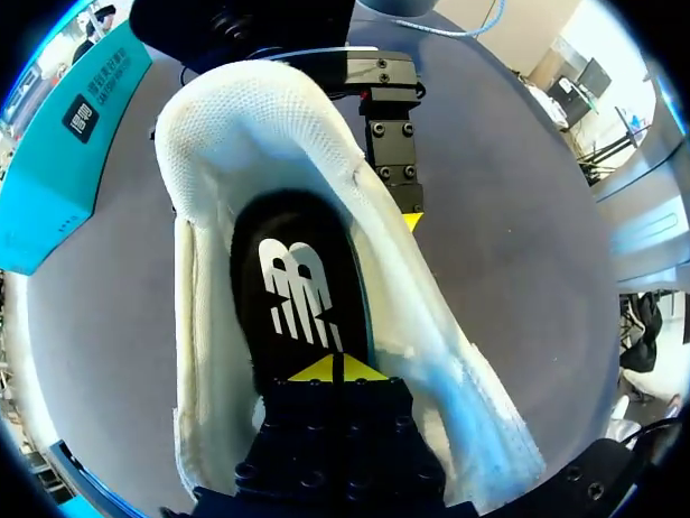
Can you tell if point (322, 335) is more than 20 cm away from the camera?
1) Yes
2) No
2
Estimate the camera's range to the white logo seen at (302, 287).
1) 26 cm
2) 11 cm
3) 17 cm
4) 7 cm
2
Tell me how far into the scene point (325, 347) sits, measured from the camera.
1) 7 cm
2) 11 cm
2
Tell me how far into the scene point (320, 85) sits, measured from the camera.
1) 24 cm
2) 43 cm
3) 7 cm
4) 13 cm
3
